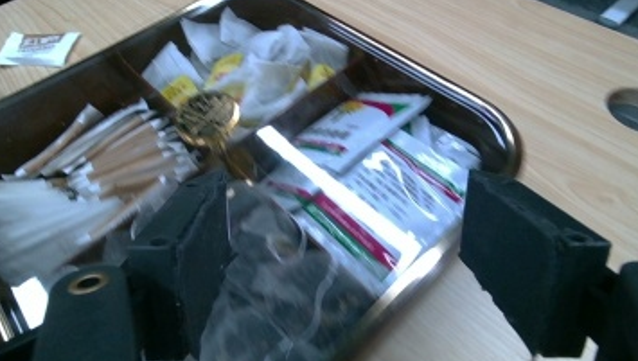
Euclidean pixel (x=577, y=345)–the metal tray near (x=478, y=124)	169 mm
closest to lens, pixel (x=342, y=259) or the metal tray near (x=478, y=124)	pixel (x=342, y=259)
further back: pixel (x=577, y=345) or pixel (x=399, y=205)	pixel (x=399, y=205)
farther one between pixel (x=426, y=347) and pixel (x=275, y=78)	pixel (x=275, y=78)
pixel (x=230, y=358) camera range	158 mm
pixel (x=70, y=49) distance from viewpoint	364 mm
